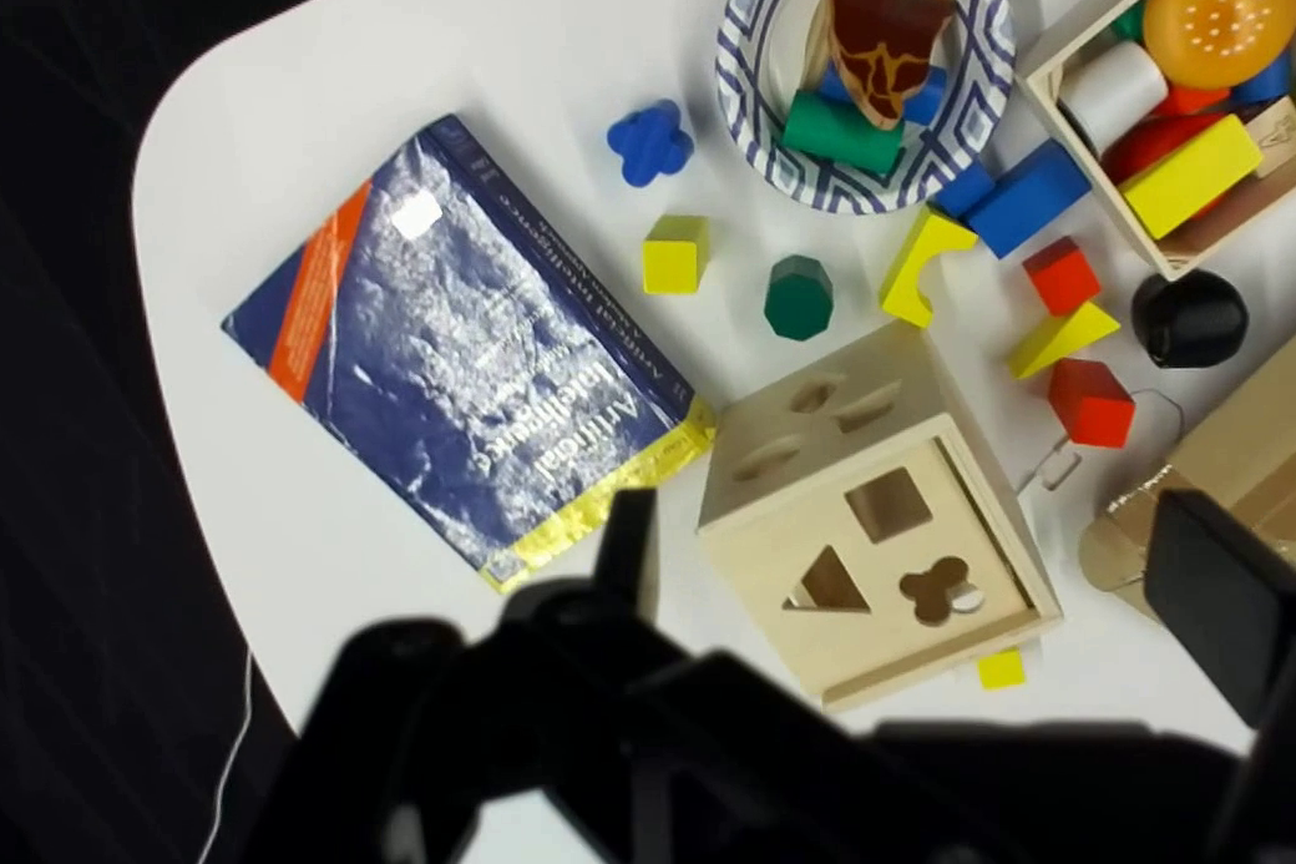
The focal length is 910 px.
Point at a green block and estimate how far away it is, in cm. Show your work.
Location: (799, 297)
Edges: (791, 340), (808, 257)
Apparent size = sqrt((808 - 791)^2 + (340 - 257)^2) = 85 px
Actual size ≈ 4.9 cm
Distance = focal length * actual size / apparent size = 910 * 4.9 / 85 = 52.5 cm
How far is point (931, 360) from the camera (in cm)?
47.8
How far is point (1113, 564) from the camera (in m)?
0.58
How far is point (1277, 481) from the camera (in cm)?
53.8
